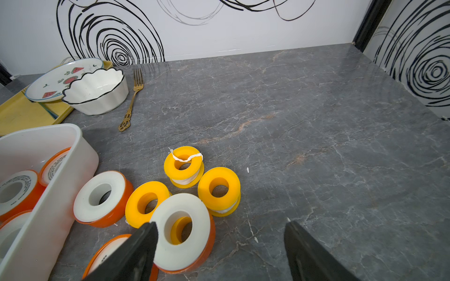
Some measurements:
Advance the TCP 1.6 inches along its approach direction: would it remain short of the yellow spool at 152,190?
Yep.

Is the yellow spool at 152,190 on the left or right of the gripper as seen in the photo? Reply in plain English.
Hmm, left.

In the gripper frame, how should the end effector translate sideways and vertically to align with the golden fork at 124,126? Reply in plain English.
The in-plane displacement from the gripper axis to the golden fork at 124,126 amounts to 8.2 inches left and 1.5 inches down.

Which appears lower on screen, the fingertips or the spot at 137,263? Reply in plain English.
In the image, the spot at 137,263 appears lower than the fingertips.

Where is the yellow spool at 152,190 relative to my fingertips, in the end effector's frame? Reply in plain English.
You'd move 3.8 inches left, 2.8 inches down and 4.1 inches forward.

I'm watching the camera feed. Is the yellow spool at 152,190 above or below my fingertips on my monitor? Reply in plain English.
The yellow spool at 152,190 appears above the fingertips in the photo.

